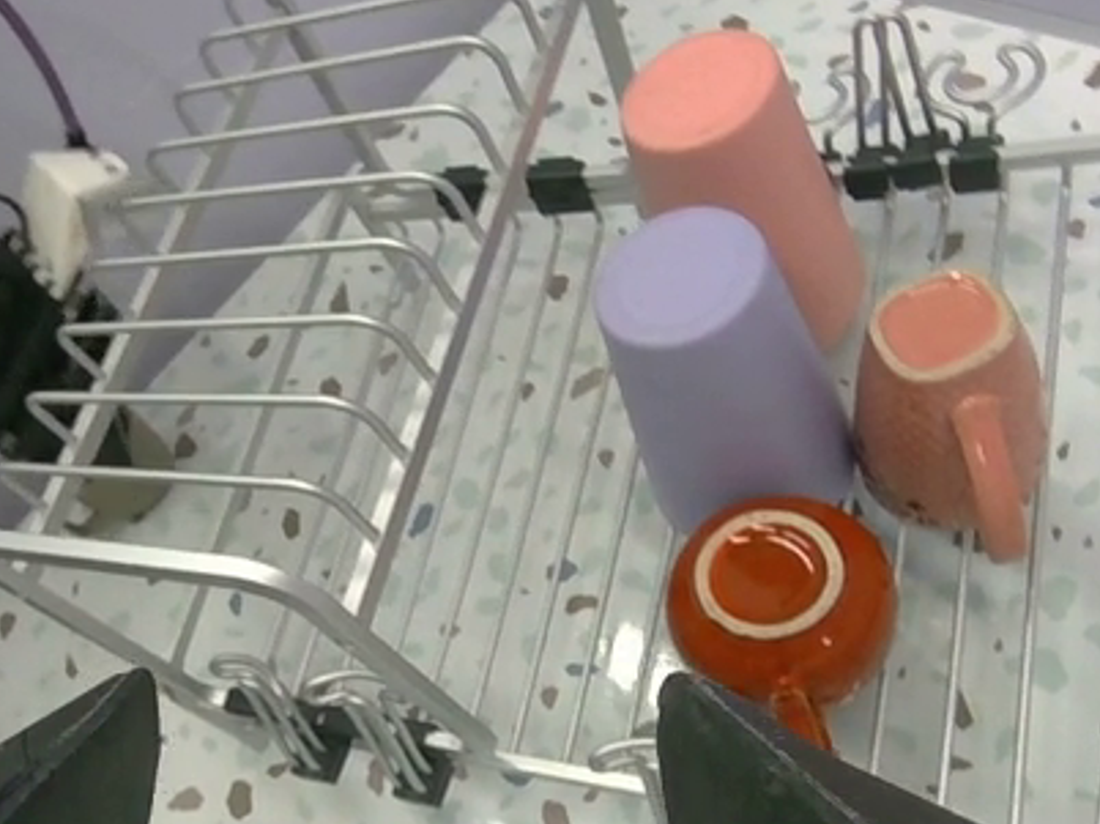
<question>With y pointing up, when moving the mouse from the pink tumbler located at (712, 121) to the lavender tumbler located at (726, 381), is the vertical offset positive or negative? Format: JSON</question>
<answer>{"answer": "negative"}</answer>
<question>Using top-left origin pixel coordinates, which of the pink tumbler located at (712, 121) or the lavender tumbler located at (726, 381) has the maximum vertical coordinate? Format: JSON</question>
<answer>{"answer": "the lavender tumbler"}</answer>
